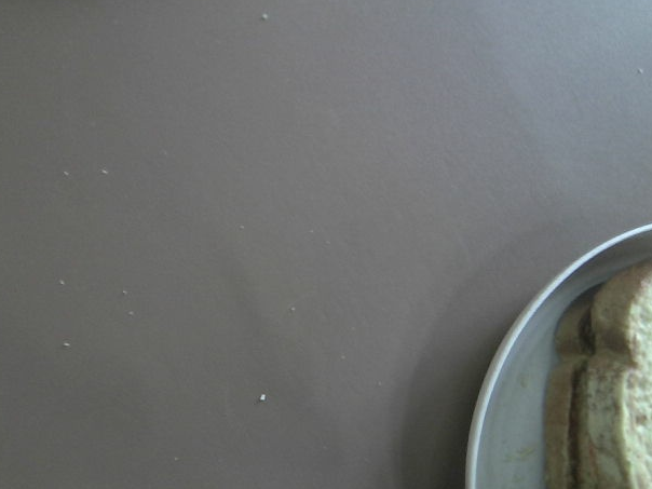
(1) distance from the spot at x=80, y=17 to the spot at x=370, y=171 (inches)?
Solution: 4.7 in.
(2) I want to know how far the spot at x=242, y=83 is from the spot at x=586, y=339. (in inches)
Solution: 6.3 in.
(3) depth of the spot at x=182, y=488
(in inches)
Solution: 7.1 in.
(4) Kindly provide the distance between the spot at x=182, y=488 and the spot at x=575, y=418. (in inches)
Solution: 5.6 in.
